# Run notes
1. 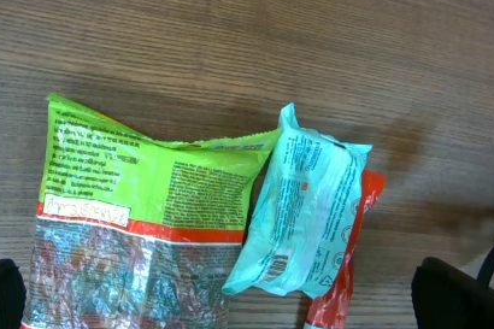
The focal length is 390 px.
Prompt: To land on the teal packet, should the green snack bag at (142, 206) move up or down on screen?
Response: down

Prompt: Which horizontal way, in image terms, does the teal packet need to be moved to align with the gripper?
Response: left

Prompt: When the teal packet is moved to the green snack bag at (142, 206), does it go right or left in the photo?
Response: left

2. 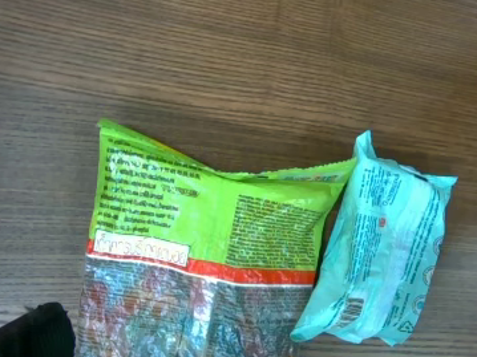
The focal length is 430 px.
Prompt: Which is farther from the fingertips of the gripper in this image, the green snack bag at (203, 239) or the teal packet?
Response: the teal packet

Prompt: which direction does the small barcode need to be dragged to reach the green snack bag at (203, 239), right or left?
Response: left

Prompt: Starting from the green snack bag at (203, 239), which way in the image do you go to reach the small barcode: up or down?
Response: down

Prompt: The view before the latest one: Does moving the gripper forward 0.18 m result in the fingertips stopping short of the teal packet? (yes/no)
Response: no

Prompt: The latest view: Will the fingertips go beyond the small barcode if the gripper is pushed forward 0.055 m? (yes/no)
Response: no

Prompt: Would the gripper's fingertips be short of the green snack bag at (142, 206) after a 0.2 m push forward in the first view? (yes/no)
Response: no

